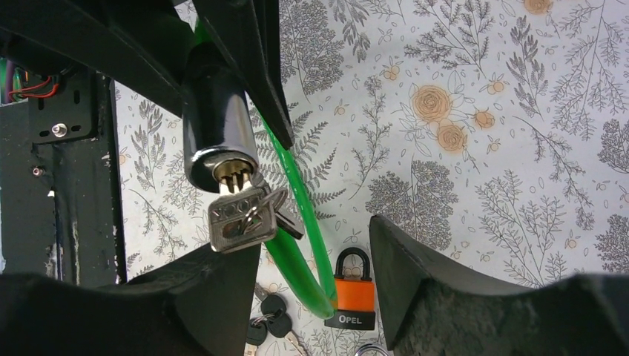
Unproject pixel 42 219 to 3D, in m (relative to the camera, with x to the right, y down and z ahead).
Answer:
(-0.288, 0.040, 0.332)

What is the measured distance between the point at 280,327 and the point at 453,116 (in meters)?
0.27

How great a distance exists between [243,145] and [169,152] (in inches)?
11.11

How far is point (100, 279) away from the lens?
0.33 meters

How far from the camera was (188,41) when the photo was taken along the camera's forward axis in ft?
0.46

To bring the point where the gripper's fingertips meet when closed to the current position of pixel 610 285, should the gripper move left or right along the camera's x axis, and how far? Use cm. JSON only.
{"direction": "right", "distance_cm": 3.2}

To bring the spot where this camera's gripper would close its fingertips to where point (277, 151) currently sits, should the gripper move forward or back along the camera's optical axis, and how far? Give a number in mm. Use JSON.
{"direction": "forward", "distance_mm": 177}

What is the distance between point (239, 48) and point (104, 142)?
1.022 ft

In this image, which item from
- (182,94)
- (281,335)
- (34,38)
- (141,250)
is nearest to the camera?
(34,38)

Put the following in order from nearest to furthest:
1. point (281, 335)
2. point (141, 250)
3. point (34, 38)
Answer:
point (34, 38)
point (281, 335)
point (141, 250)

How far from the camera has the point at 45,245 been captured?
0.33 metres

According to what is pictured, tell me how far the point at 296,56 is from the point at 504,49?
8.62 inches

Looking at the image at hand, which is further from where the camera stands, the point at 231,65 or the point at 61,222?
the point at 61,222

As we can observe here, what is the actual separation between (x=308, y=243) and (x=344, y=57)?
0.20m

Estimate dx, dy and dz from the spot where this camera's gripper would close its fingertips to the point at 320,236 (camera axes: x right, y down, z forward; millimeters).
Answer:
(4, 33, 151)

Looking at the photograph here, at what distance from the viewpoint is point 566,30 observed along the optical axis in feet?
1.09

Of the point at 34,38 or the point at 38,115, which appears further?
the point at 38,115

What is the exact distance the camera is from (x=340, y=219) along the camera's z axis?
320 mm

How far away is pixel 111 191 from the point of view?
0.34 m

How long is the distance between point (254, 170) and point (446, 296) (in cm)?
6.0

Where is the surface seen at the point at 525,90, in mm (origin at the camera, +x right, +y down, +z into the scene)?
(214, -94, 327)

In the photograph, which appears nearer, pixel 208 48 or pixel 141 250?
pixel 208 48

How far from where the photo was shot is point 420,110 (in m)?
0.33

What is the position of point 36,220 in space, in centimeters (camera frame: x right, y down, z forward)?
(-29.4, 4.1, 33.2)

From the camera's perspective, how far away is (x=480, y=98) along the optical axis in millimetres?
328

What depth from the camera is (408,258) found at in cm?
9.0

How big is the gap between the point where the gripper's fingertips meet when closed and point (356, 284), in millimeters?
167
